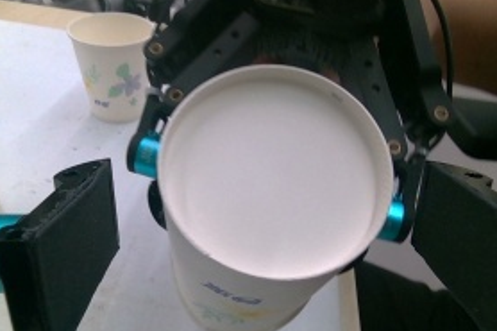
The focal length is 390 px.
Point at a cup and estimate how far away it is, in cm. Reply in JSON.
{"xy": [111, 34], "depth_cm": 35.6}
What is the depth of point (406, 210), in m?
0.137
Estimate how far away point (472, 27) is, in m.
0.239
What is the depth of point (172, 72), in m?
0.151
